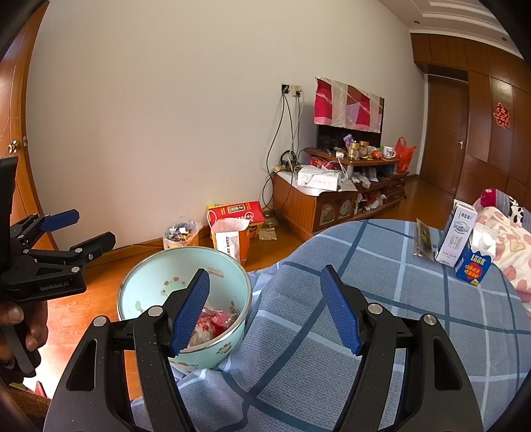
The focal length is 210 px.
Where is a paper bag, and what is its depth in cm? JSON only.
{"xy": [231, 231], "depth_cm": 108.5}
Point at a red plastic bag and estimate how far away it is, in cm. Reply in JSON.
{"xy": [404, 153], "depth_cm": 158.5}
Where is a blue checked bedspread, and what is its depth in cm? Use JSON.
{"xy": [288, 378], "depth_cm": 16.0}
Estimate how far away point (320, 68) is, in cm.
133.7
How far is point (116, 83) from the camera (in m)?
0.77
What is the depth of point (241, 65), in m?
1.09
